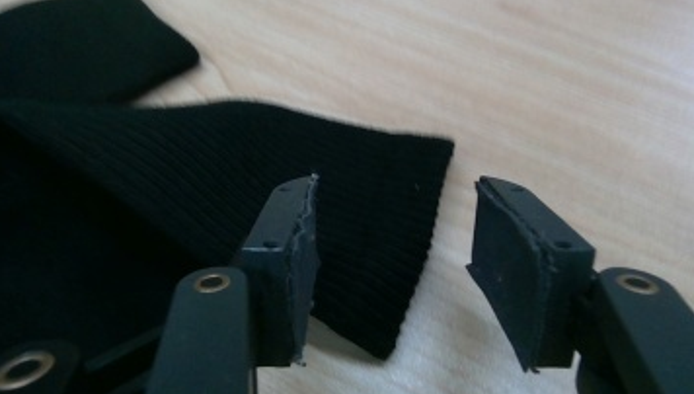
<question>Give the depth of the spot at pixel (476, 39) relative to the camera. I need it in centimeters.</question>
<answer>Around 17.9 centimeters.</answer>
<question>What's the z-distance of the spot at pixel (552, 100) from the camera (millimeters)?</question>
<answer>Around 159 millimeters.</answer>
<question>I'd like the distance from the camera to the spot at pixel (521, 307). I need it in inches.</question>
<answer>Around 3.1 inches.</answer>
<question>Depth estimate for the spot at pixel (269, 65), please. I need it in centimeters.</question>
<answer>Around 17.6 centimeters.</answer>
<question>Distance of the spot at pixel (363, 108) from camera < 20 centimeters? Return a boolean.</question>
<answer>True</answer>
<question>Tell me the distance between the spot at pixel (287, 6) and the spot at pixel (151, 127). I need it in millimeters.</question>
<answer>Around 106 millimeters.</answer>
